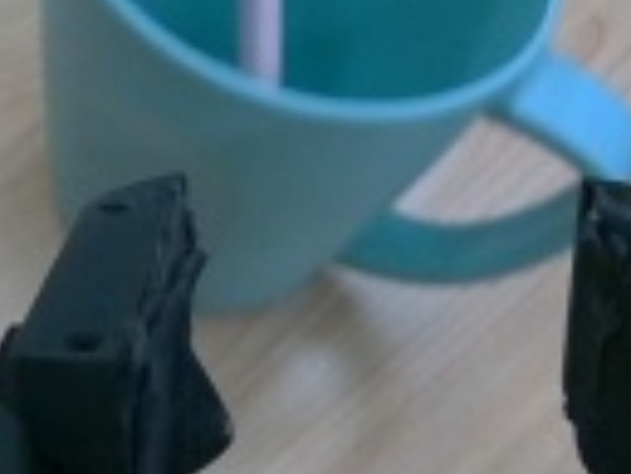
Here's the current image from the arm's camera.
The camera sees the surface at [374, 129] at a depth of 0.160 meters.
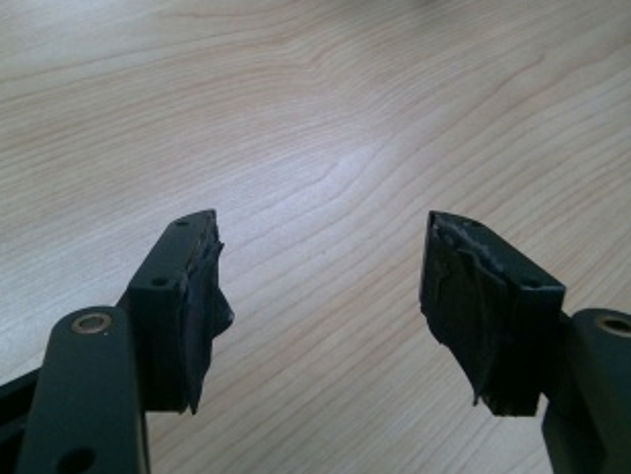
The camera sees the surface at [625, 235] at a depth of 0.235 meters.
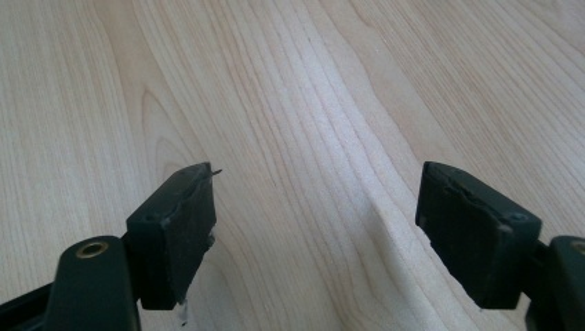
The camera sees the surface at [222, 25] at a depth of 0.173 meters.
